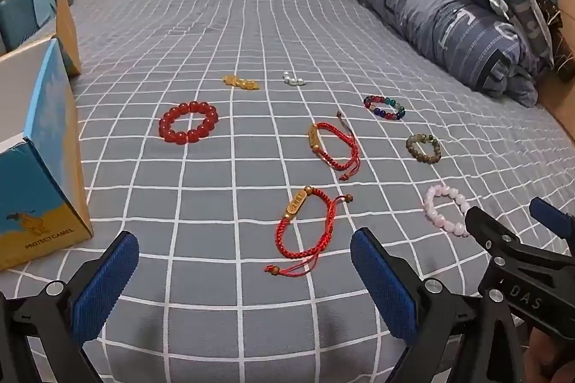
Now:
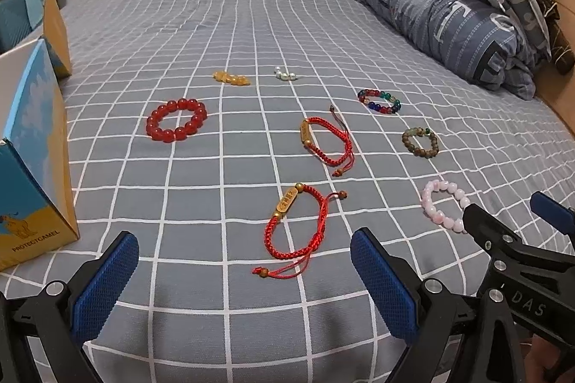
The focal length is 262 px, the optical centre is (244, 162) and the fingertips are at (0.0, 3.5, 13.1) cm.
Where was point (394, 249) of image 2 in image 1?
[396, 250]
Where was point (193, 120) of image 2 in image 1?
[205, 123]
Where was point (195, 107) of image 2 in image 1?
[206, 110]
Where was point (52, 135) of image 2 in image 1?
[67, 134]
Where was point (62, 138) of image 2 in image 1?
[74, 138]
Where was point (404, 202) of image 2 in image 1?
[407, 206]
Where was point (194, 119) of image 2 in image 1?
[206, 122]
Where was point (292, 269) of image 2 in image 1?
[302, 268]
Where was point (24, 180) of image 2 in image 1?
[42, 179]
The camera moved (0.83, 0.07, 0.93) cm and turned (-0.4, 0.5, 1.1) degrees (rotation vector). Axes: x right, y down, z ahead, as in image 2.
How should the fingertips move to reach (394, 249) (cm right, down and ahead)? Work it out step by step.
Same point in image 1: (396, 250)
Lens distortion: too large to triangulate
Estimated depth ~ 17.6 cm
Right of the camera ~ 12.0 cm
Down from the camera ~ 7.0 cm
From the fingertips = (right, down, depth) - fingertips = (12.0, 7.0, 17.6) - (0.0, 3.5, 13.1) = (12.0, 3.5, 4.5) cm
Between the fingers? no
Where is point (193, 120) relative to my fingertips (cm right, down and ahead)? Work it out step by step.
Same point in image 1: (205, 123)
Lens distortion: small
Without the rotation = (205, 123) rotated by (0.4, -0.5, -1.1) degrees = (202, 122)
Disparity in x = 202 - 193 = 9 px, too small to triangulate
Estimated depth ~ 28.6 cm
Right of the camera = (x - centre x) * depth / focal length = (193 - 244) * 28.6 / 262 = -5.6 cm
Down from the camera = (y - centre y) * depth / focal length = (120 - 162) * 28.6 / 262 = -4.6 cm
From the fingertips = (right, down, depth) - fingertips = (-5.6, -4.6, 28.6) - (0.0, 3.5, 13.1) = (-5.6, -8.1, 15.5) cm
Between the fingers? no
